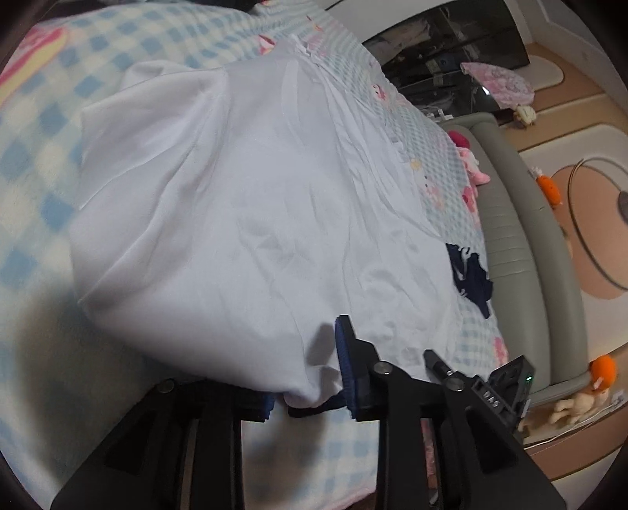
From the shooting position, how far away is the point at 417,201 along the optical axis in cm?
38.8

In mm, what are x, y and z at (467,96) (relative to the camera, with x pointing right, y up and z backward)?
(1439, 1484, -1442)

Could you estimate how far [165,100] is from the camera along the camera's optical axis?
0.07m

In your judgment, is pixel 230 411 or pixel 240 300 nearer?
pixel 230 411

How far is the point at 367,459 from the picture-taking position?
137mm

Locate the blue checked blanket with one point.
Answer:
[35,156]

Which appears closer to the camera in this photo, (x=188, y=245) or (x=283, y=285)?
(x=188, y=245)

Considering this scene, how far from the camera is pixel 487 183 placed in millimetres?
854

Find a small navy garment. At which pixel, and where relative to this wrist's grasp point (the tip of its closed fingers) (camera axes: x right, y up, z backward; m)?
(469, 274), offset (0.337, 0.005, -0.293)

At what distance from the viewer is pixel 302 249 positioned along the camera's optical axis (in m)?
0.13

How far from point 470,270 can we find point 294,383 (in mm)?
484

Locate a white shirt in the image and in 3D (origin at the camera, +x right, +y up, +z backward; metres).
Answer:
(251, 204), at (-0.026, 0.026, -0.108)

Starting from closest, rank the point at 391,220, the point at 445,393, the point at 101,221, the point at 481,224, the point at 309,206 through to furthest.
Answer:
the point at 101,221 → the point at 445,393 → the point at 309,206 → the point at 391,220 → the point at 481,224

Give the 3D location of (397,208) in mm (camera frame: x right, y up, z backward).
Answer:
(117, 68, -298)

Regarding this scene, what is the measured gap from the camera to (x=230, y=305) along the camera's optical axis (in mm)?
83

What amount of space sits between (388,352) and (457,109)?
2.45 metres

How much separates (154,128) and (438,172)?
0.79m

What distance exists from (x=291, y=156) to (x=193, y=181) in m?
0.08

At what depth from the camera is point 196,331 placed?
6.8 centimetres

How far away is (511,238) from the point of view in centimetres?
72.5
